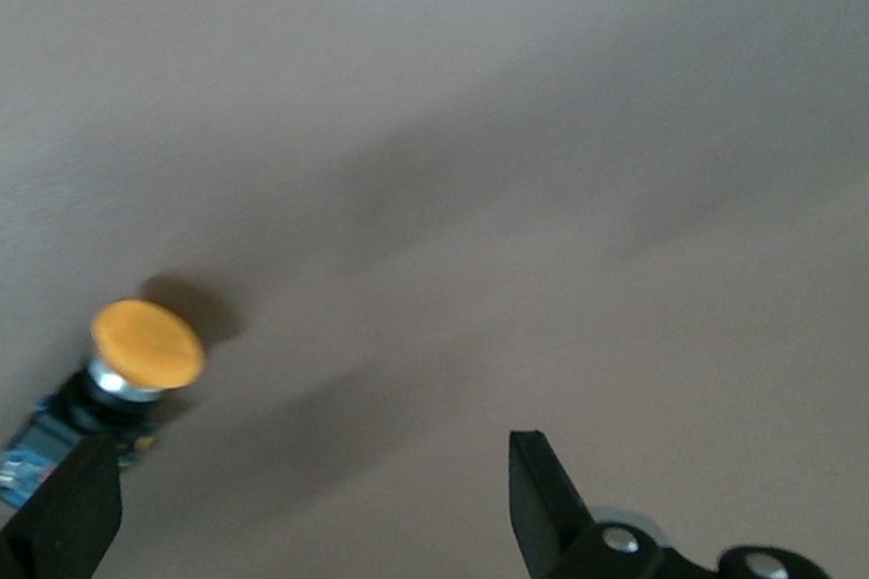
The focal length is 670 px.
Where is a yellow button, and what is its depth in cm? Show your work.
Pixel: (141, 339)
Edge pixels: (103, 309), (192, 380)
Span in the image = √((192 − 103)² + (380 − 309)²) = 114 px
True span ≈ 3.8 cm
Depth = focal length × true span ÷ span in the image = 670 × 3.8 ÷ 114 = 22.3 cm
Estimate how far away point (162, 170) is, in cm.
23.3
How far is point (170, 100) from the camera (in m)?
0.228
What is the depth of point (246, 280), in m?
0.244
